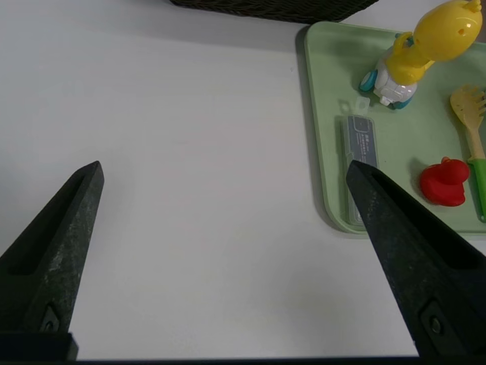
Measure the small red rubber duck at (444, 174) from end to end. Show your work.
Physical span ≈ 5.1 cm
Opposite edges: (439, 204), (447, 158)
Apparent span = √((447 − 439)² + (204 − 158)²) = 47 px
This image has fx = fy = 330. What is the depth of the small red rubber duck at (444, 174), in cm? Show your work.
Depth = focal length × physical span / apparent span = 330 × 5.1 / 47 = 35.8 cm
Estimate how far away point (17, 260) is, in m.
0.078
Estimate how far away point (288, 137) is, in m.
0.364
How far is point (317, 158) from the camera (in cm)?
36.3
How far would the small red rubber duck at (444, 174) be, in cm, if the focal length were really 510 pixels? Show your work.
Depth = focal length × physical span / apparent span = 510 × 5.1 / 47 = 55.3 cm
